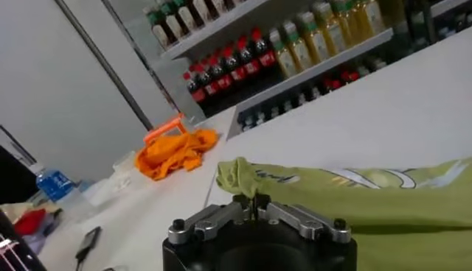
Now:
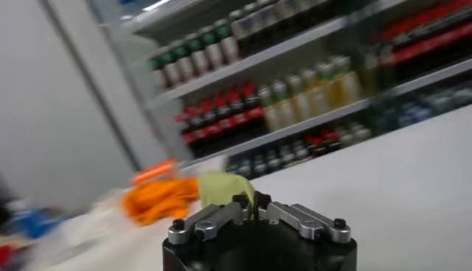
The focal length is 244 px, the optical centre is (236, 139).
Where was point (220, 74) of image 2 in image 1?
[224, 21]
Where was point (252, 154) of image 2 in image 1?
[267, 106]
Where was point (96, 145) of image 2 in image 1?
[112, 117]
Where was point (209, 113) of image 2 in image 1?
[217, 67]
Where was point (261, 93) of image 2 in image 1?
[270, 38]
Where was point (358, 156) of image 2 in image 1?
[382, 80]
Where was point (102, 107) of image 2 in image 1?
[112, 77]
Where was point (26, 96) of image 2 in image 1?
[39, 75]
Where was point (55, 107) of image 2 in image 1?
[68, 83]
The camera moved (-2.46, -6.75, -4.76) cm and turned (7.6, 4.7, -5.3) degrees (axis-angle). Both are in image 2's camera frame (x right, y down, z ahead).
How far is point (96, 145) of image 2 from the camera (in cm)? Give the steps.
Match in image 1: (112, 117)
Lens distortion: small
Without the rotation = (112, 117) rotated by (-7.6, -4.7, 5.3) degrees = (88, 136)
Disparity in y = 136 - 145 = -9 px, too small to triangulate
Depth by eye ≈ 189.9 cm
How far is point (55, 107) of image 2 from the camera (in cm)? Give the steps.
Match in image 1: (68, 83)
Lens distortion: small
Without the rotation = (68, 83) rotated by (-7.6, -4.7, 5.3) degrees = (46, 97)
Disparity in y = 97 - 107 = -10 px
Pixels from centre = 97 - 139 = -42 px
Depth = (focal length · move down - pixels from centre · move ahead) / disparity = (244 · (-6.75) - (-42) · (-4.76)) / (-10) = (-1647 - 199.92) / (-10) = -1846.92 / (-10) = 184.7 cm
